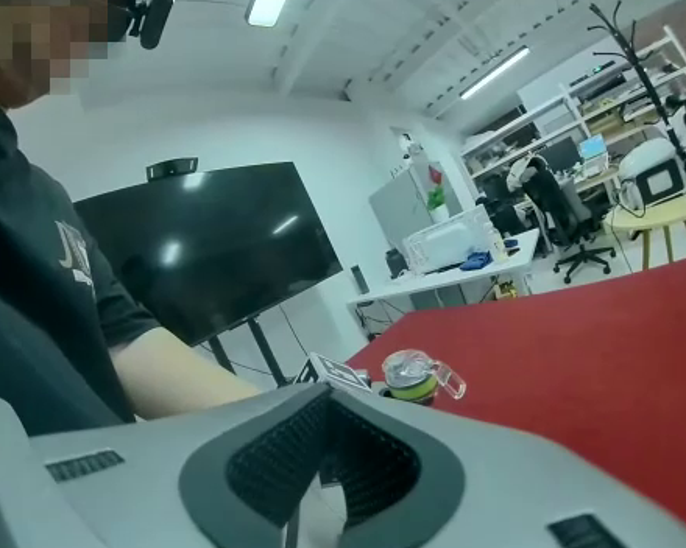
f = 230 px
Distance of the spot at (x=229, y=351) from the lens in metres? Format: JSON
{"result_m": 1.28}
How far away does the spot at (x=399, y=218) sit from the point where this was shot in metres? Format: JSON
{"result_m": 2.00}
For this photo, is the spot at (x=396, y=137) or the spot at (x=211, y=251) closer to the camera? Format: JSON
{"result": "spot at (x=211, y=251)"}
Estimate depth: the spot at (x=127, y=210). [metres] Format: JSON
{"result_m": 0.77}
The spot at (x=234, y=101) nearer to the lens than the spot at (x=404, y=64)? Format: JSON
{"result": true}
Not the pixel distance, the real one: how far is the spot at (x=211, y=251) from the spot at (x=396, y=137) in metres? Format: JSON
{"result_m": 2.30}
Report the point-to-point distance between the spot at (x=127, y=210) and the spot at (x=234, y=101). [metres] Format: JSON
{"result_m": 1.50}
